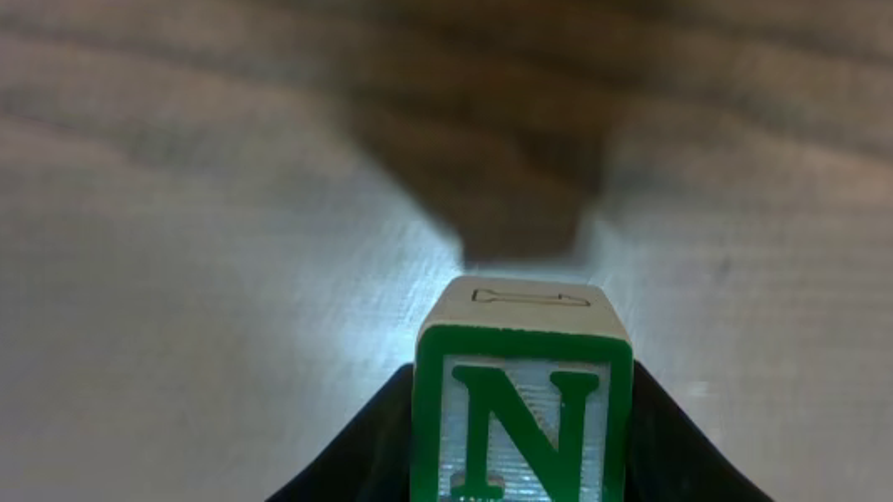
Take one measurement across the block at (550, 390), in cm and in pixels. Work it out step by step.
Actual span ≈ 3.0 cm
Opposite edges: (413, 388), (631, 392)
Apparent span = √((631 − 413)² + (392 − 388)²) = 218 px
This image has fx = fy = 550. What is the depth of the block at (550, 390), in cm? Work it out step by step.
Distance = focal length × actual span ÷ apparent span = 550 × 3.0 ÷ 218 = 7.6 cm
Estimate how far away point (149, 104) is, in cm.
10.4
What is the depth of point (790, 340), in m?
0.131
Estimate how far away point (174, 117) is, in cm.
10.5
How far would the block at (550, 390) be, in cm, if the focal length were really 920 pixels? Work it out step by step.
Distance = focal length × actual span ÷ apparent span = 920 × 3.0 ÷ 218 = 12.7 cm
